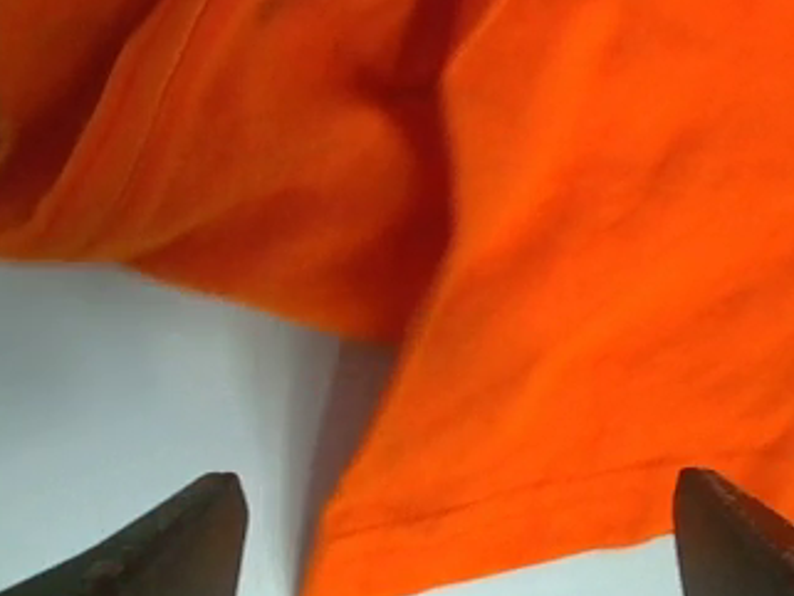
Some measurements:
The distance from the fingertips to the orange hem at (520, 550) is 7 cm.
